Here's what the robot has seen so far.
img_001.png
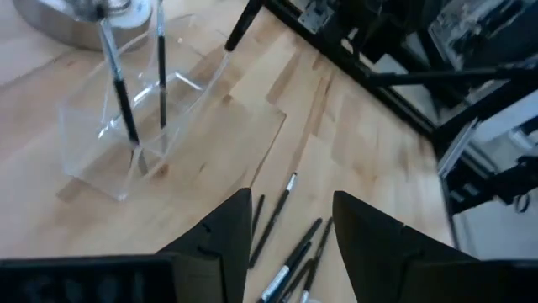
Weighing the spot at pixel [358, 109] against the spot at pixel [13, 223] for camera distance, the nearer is the spot at pixel [13, 223].
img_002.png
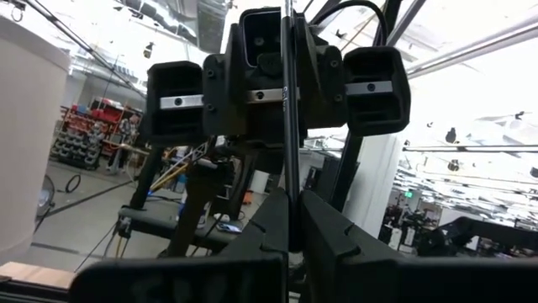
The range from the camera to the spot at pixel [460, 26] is 266 cm.
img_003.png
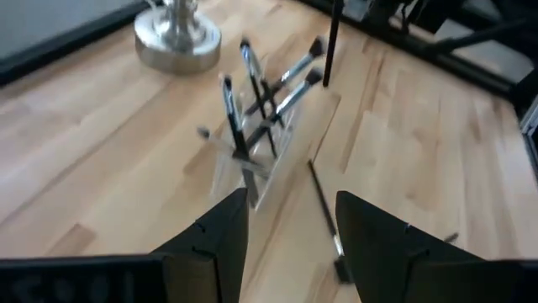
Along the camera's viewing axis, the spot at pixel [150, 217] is 27 cm out.
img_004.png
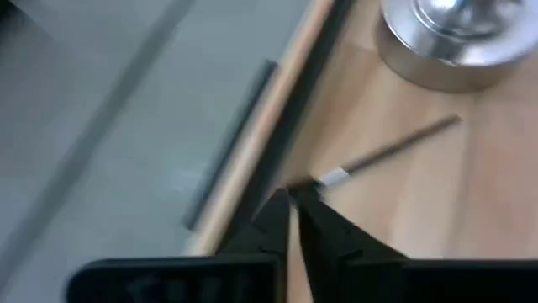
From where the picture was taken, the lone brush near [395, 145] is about 24 cm away.
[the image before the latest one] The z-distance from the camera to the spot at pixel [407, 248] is 6 cm.
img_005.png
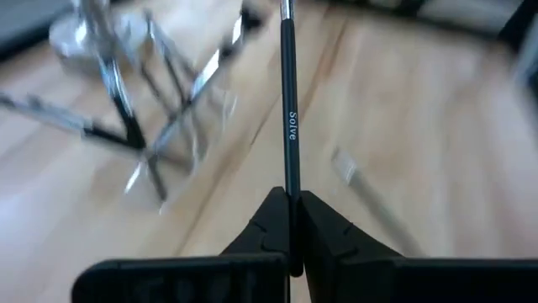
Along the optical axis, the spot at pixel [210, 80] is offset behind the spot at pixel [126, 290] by 24 cm.
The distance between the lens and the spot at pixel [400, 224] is 28 cm.
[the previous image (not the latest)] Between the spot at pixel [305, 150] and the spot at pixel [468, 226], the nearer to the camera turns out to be the spot at pixel [468, 226].
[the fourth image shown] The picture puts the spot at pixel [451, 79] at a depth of 23 cm.
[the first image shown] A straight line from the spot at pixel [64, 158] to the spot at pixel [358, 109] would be 49 cm long.
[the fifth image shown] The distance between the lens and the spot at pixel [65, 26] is 38 cm.
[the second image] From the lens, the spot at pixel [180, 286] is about 4 cm away.
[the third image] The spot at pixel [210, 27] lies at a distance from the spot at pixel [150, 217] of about 31 cm.
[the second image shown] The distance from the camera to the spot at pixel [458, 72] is 308 cm.
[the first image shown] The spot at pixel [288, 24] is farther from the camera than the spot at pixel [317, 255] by 30 cm.
